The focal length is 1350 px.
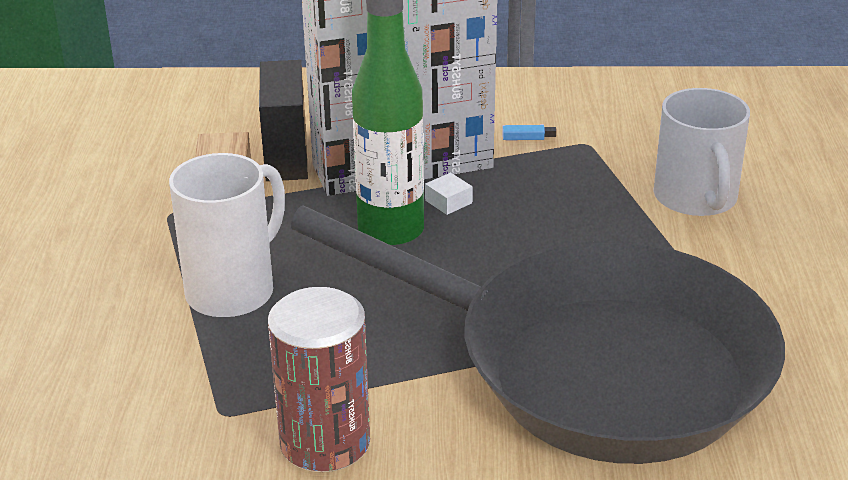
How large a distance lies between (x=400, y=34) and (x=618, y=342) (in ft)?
1.002

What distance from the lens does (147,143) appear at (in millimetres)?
1346

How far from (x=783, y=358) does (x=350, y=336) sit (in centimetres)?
32.7

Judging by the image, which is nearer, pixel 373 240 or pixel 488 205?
pixel 373 240

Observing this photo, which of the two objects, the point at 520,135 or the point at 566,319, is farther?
the point at 520,135

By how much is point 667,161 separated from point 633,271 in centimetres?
15.0

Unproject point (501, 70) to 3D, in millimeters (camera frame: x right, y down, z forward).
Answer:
(84, -184, 1467)

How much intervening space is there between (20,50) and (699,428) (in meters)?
2.043

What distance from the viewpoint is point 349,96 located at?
1209mm

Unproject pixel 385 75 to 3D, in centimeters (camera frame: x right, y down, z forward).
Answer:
(-3.2, -13.5, 110.9)

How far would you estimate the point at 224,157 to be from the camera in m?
1.108

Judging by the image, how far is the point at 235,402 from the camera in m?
1.025

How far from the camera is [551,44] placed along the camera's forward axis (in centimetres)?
328.8

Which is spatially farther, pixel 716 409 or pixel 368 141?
pixel 368 141

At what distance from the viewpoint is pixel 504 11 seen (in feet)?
11.300

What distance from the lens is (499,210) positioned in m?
1.239

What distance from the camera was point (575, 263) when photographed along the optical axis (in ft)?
3.658

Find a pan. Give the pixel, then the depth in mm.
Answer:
(602, 341), 1075 mm

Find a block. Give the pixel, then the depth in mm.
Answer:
[448,193], 1230 mm
